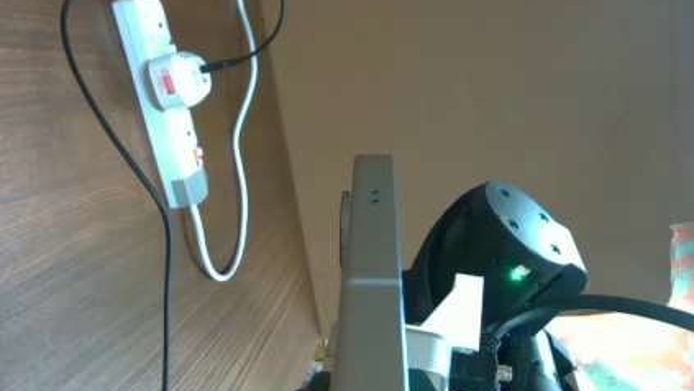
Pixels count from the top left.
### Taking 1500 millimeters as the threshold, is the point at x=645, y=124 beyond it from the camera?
no

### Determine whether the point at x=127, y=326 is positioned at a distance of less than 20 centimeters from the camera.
no

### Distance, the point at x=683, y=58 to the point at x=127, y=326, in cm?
84.7 centimeters

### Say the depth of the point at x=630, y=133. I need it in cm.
84.0 centimeters

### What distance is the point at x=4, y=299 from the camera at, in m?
0.339 meters

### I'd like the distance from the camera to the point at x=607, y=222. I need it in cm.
88.8 centimeters

